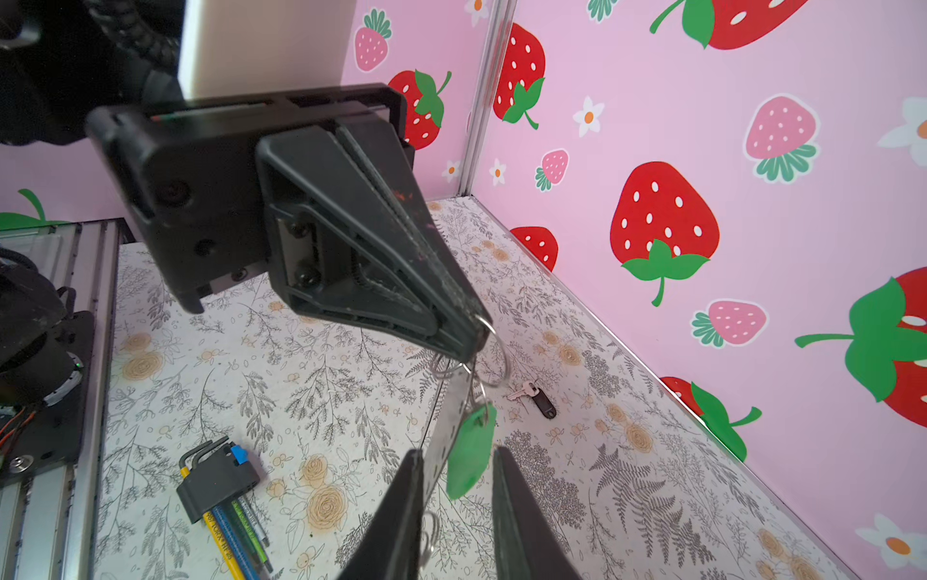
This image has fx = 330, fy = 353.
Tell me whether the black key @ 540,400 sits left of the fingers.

Nope.

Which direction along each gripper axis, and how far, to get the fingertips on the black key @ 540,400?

5.0 in to the right, 11.0 in down, 11.7 in forward.

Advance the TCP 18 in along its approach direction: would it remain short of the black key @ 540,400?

Nope.

